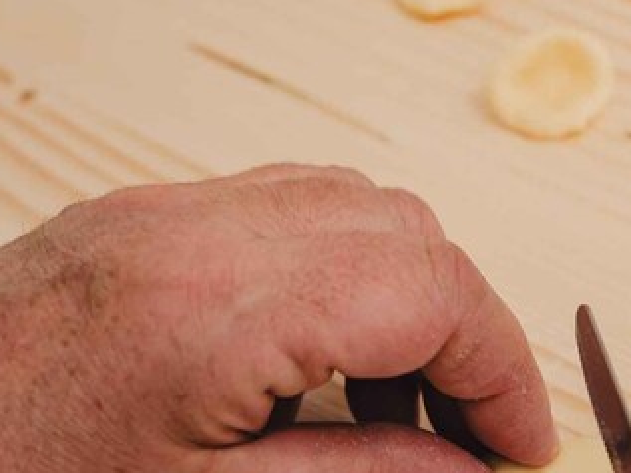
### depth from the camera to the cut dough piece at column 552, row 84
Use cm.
52.4 cm

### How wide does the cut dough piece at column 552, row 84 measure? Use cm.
2.7 cm

